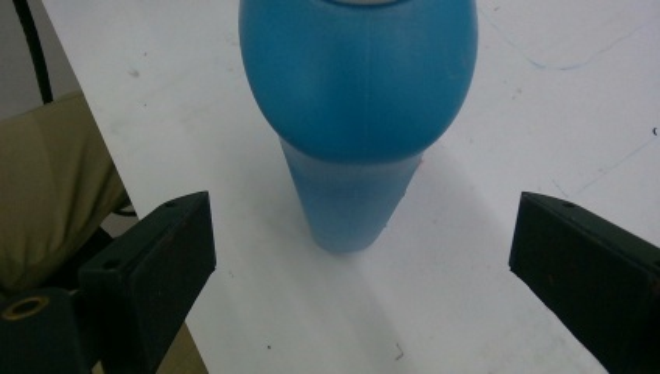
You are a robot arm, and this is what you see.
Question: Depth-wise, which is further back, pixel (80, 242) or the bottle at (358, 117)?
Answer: pixel (80, 242)

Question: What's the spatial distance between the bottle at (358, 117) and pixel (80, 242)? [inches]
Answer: 18.8 inches

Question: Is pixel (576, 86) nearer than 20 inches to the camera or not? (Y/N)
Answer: Y

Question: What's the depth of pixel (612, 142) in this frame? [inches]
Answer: 9.3 inches

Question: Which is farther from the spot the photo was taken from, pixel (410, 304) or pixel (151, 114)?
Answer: pixel (151, 114)

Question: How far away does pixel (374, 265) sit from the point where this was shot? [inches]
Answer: 8.4 inches

